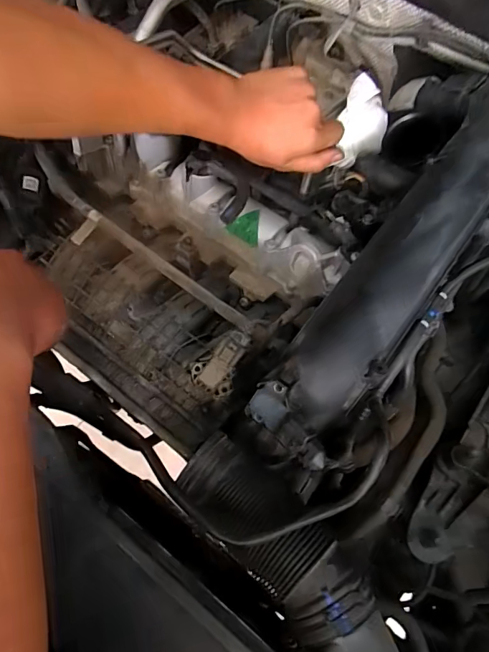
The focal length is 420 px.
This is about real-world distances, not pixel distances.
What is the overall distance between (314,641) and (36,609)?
0.721 feet

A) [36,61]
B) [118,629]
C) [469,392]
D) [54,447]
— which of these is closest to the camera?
[36,61]

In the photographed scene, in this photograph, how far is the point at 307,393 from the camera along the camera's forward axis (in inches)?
14.17

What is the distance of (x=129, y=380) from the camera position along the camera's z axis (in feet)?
1.561

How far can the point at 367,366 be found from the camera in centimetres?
36.9

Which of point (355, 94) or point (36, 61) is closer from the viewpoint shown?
point (36, 61)

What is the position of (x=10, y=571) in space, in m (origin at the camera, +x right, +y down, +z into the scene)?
(-0.104, 0.109, 0.187)

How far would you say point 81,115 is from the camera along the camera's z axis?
1.021 feet

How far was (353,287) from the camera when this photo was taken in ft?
1.265

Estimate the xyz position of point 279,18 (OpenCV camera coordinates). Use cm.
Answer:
(5.5, -48.5, 66.3)

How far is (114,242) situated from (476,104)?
0.428 meters

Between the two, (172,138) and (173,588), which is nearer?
(173,588)

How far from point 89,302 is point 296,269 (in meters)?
0.245

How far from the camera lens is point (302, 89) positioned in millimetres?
401

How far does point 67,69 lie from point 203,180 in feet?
0.745

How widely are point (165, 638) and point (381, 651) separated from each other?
159mm

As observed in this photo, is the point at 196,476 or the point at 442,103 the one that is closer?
the point at 196,476

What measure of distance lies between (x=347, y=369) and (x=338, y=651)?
0.680 feet

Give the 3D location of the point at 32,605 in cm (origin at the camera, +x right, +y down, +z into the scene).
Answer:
(-9.4, 12.4, 18.8)

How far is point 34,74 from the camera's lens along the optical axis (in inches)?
10.45

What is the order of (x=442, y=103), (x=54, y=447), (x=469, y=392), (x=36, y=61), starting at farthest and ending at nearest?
1. (x=469, y=392)
2. (x=442, y=103)
3. (x=54, y=447)
4. (x=36, y=61)

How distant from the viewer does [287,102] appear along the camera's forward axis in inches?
15.75

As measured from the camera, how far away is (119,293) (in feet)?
1.618
